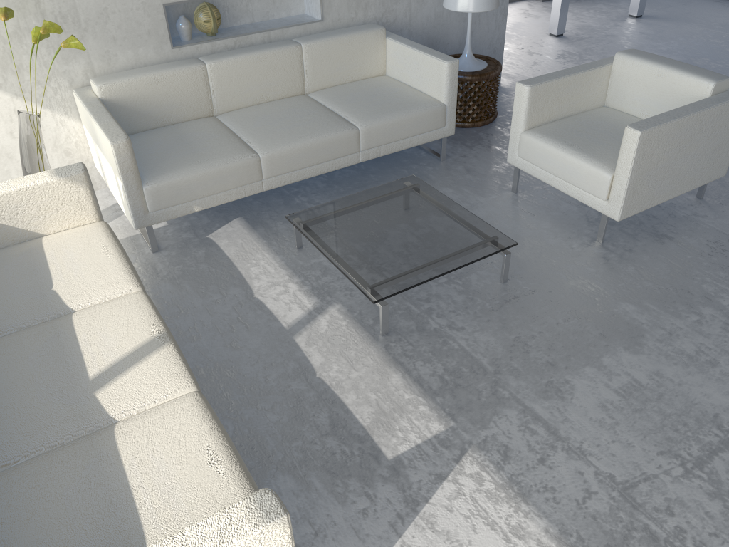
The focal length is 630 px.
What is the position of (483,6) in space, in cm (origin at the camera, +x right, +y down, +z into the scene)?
(71, -159, 376)

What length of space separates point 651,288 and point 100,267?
2.24 metres

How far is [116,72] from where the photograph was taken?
333cm

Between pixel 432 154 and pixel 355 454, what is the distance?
224 cm

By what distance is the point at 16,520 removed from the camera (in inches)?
58.0

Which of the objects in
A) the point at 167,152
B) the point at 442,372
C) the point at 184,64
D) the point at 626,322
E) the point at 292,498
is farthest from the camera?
the point at 184,64

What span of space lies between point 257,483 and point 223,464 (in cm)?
44

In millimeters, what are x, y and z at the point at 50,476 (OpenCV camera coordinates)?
(-779, 505, 1568)

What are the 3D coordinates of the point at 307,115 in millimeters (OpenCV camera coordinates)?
(-306, -857, 3416)

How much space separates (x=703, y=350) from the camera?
2.41m

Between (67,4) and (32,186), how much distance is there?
1190mm

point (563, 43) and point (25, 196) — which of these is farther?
point (563, 43)

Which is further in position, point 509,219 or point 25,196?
point 509,219

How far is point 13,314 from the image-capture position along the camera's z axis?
6.87 feet

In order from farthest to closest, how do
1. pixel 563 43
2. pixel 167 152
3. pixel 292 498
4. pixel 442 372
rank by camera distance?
pixel 563 43 > pixel 167 152 > pixel 442 372 > pixel 292 498

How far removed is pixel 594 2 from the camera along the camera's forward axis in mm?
6715

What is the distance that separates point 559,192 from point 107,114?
2329mm

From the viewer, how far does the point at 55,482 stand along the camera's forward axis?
1.55 meters

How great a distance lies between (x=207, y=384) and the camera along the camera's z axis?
233cm

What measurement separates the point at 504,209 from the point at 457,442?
1.56 meters

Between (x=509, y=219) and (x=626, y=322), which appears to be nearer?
(x=626, y=322)

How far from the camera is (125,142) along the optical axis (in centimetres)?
271

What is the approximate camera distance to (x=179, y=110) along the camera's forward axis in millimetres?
3362
